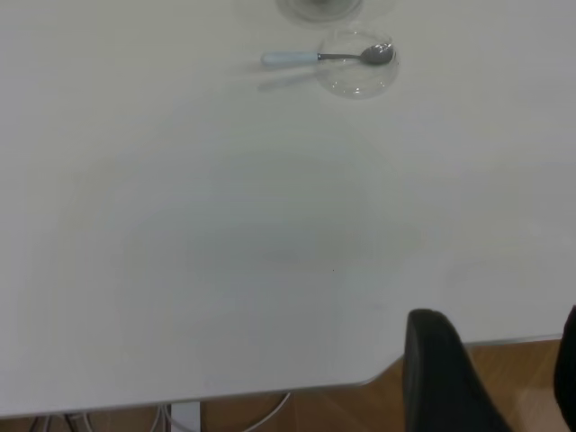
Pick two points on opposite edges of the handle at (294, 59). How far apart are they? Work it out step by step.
Real size ~ 5.9 cm
Edges: (261, 59), (317, 59)
Size in the image = 317 - 261 = 56 px
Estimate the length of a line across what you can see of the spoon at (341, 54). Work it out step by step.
Real size ~ 14.0 cm
Edges: (261, 56), (393, 54)
Size in the image = sqrt((393 - 261)**2 + (56 - 54)**2) = 132 px
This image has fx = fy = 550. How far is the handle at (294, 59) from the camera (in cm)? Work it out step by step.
Depth = focal length * real size / size in the image = 550 * 5.9 / 56 = 57.9 cm
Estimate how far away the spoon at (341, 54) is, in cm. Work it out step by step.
Depth = focal length * real size / size in the image = 550 * 14.0 / 132 = 58.3 cm
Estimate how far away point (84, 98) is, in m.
0.565
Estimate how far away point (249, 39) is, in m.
0.600
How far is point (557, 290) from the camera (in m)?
0.483
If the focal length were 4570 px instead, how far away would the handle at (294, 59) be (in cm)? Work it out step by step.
Depth = focal length * real size / size in the image = 4570 * 5.9 / 56 = 481.5 cm
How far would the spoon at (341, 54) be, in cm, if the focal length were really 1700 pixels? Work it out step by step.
Depth = focal length * real size / size in the image = 1700 * 14.0 / 132 = 180.3 cm
